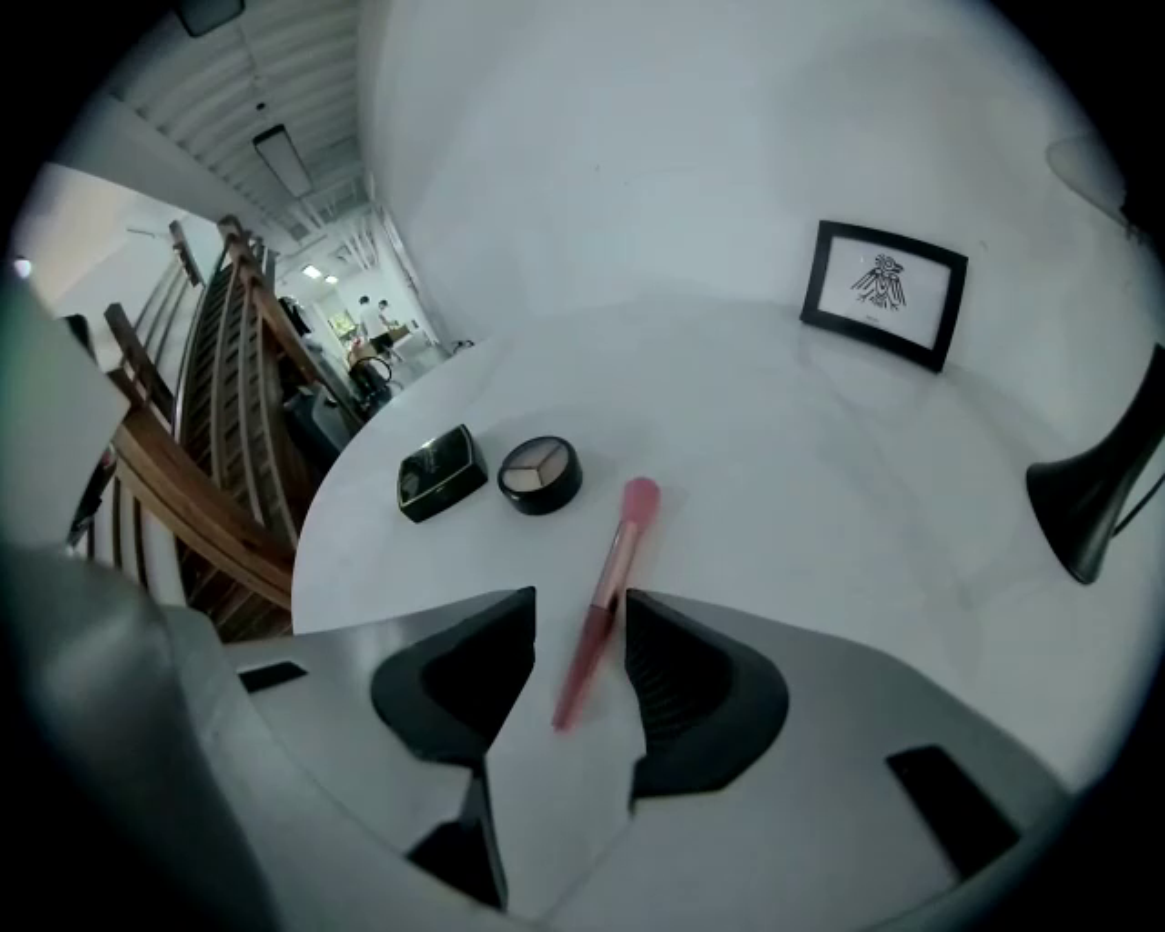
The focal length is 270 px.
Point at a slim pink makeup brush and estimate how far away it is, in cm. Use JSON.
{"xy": [641, 494], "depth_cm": 13.9}
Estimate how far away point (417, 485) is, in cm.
17.6
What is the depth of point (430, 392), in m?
0.34
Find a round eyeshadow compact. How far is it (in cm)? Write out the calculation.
Position in the image: (539, 477)
Endpoints: (503, 494), (578, 457)
Apparent span = sqrt((578 - 503)^2 + (494 - 457)^2) = 84 px
Real span ≈ 4.8 cm
Depth = focal length * real span / apparent span = 270 * 4.8 / 84 = 15.4 cm
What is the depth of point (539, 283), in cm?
67.2
